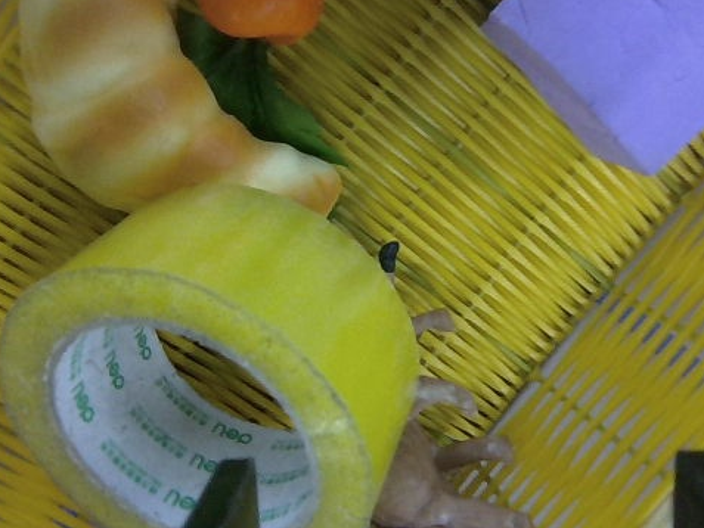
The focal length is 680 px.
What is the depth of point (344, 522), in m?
0.18
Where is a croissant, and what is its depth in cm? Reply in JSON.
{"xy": [133, 127], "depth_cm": 19.0}
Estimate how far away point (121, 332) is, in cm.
21.5
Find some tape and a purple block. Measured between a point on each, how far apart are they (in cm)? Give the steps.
Tape: pixel (232, 267), depth ≈ 16.5 cm
Purple block: pixel (658, 15), depth ≈ 17.8 cm
Offset across the image ≈ 12.6 cm
Depth offset = 17.8 − 16.5 = 1.3 cm
Distance = √(offset across the image² + depth offset²) = √(12.6² + 1.3²) = 12.7 cm
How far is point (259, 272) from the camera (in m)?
0.17
